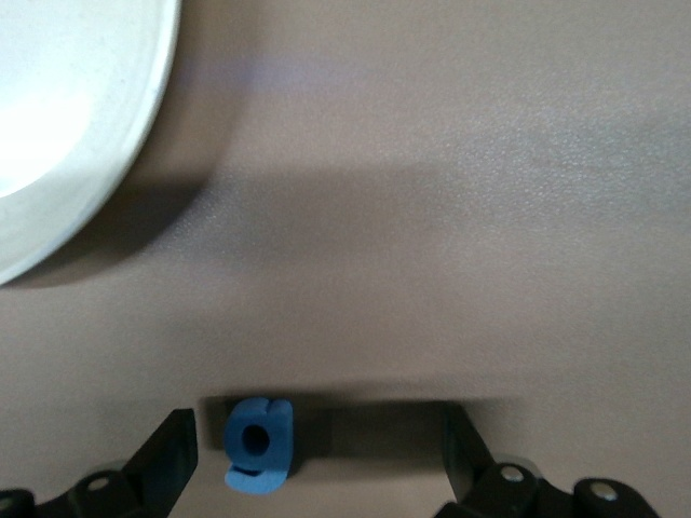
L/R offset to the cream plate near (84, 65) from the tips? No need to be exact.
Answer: I need to move sideways to line up with the cream plate near (84, 65), and the move is 0.07 m to the left.
